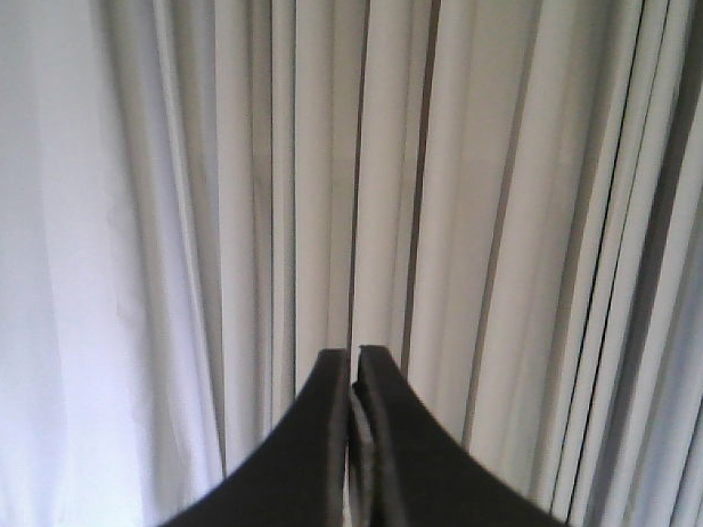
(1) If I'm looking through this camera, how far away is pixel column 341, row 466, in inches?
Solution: Its depth is about 3.0 in.
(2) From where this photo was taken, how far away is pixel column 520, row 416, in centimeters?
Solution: Close to 110.9 cm.
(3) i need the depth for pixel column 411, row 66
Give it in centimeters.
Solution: Pixel column 411, row 66 sits about 89.8 cm away.
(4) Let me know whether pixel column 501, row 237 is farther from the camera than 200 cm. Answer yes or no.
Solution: No
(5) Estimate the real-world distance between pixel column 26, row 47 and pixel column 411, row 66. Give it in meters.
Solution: It's about 0.568 m.
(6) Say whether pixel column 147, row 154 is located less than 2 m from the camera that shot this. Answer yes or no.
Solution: Yes
